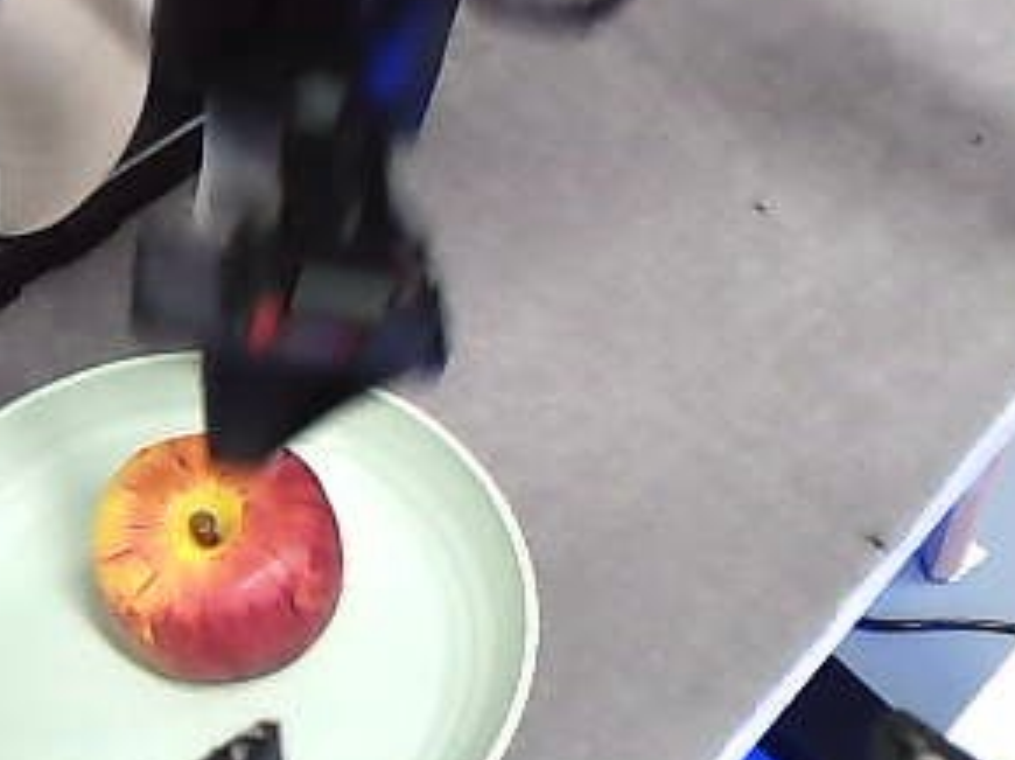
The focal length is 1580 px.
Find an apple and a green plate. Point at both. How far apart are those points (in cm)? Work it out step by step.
Apple: pixel (218, 555), depth: about 44.2 cm
Green plate: pixel (8, 726), depth: about 46.9 cm
Gap in the image plane: about 8.5 cm
Depth gap = 46.9 - 44.2 = 2.7 cm
Straight-line distance = sqrt(gap in the image plane^2 + depth gap^2) = sqrt(8.5^2 + 2.7^2) = 8.9 cm
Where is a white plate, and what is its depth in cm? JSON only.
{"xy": [54, 61], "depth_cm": 52.9}
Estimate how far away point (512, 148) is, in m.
0.64
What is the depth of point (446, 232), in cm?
61.2
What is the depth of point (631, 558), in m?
0.54
